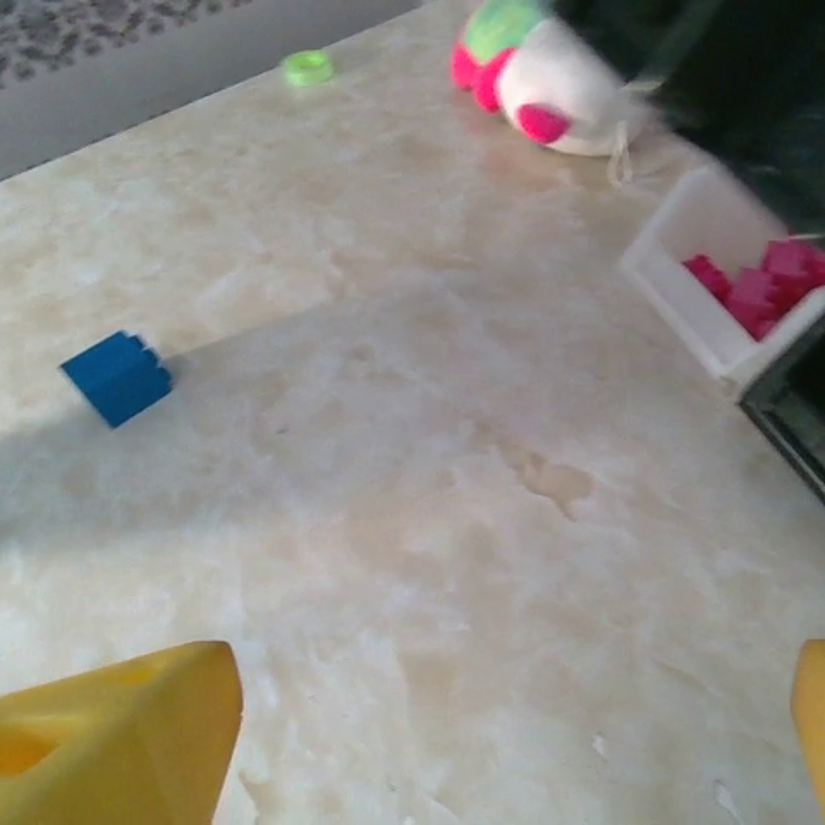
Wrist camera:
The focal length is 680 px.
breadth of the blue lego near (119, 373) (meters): 0.041
